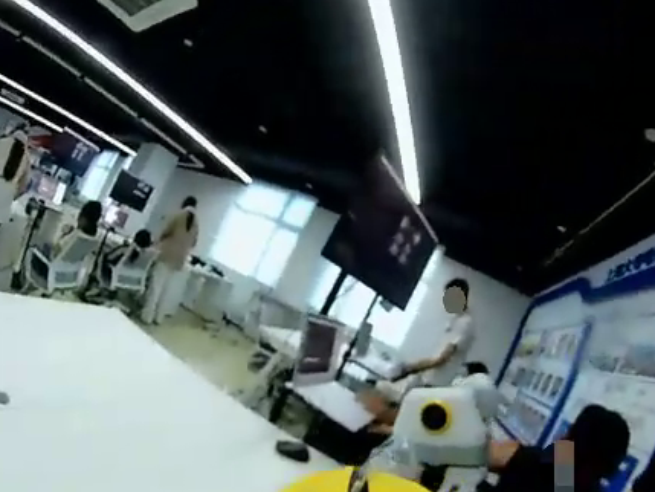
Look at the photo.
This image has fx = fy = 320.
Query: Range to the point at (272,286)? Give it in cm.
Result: Approx. 486.4 centimeters.
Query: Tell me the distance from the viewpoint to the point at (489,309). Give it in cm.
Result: Approx. 402.6 centimeters.
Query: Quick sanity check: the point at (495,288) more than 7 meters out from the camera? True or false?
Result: False.
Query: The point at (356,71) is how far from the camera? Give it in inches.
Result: Approx. 95.8 inches.
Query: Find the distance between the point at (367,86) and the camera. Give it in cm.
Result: Approx. 256.0 centimeters.
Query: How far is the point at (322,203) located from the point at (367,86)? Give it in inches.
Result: Approx. 111.1 inches.
